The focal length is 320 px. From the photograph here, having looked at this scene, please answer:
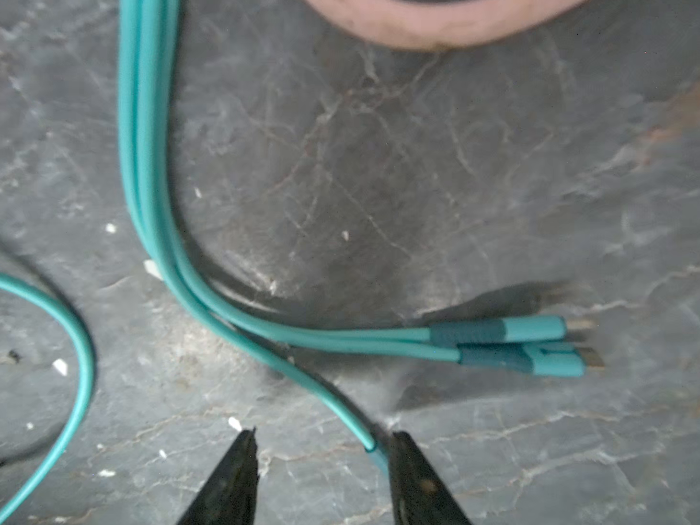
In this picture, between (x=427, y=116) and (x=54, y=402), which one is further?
(x=54, y=402)

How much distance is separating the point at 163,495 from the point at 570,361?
0.151m

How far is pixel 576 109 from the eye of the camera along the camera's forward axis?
0.074 metres

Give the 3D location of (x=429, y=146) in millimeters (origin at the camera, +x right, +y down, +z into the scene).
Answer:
(18, -25, 76)

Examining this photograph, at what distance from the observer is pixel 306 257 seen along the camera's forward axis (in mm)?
86

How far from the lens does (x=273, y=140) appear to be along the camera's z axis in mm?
75

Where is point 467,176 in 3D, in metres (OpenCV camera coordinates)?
(0.028, -0.019, 0.079)

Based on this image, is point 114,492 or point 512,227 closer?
point 512,227

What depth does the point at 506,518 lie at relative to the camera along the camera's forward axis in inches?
5.15

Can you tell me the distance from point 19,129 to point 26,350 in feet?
0.217

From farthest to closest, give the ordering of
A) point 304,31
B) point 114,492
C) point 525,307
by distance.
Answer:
point 114,492 > point 525,307 > point 304,31

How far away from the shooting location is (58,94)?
0.069 metres

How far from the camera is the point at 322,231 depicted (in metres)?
0.084

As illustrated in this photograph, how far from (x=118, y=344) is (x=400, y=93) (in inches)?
4.12

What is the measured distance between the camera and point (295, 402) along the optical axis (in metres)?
0.106

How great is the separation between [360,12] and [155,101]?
0.047 meters

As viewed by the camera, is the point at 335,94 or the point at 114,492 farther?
the point at 114,492

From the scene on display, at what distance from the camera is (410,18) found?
65 mm

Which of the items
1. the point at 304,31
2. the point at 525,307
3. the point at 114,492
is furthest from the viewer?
the point at 114,492

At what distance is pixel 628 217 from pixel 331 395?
92 mm

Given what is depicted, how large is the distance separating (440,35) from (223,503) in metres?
0.099

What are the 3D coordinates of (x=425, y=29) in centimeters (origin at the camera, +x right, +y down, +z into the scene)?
(1.5, -4.4, 6.7)

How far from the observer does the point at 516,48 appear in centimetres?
6.9
